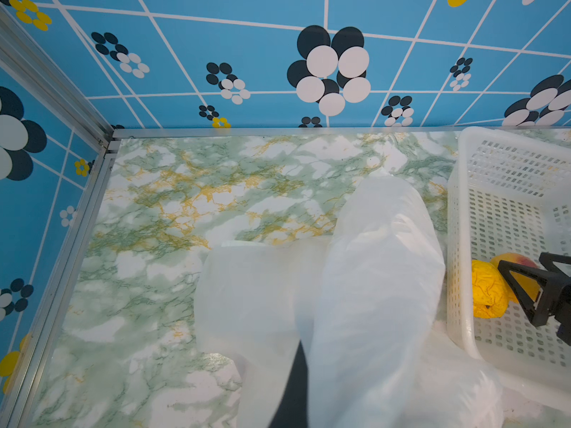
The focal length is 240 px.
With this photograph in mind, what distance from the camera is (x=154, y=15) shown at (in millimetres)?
348

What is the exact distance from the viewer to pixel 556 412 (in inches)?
11.85

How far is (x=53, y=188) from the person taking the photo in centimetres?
45.8

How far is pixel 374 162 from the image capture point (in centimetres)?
46.2

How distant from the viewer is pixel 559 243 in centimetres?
37.0

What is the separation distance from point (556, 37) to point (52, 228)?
3.009 feet

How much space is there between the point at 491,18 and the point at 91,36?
2.014ft

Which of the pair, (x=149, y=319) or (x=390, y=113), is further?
(x=390, y=113)

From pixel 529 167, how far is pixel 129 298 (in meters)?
0.691

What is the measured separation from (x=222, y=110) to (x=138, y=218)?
242 millimetres

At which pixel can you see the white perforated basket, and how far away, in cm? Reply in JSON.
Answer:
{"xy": [513, 167], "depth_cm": 38.1}

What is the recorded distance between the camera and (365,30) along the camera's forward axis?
351mm

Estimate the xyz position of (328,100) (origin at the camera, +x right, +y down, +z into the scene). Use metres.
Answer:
(0.089, -0.217, 0.466)

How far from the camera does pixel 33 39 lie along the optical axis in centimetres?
38.3

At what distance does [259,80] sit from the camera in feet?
1.422

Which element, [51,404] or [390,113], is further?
[390,113]

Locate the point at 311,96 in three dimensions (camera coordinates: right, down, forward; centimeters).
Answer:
(5.4, -21.9, 46.0)

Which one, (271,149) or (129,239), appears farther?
(271,149)

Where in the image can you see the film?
[376, 277]
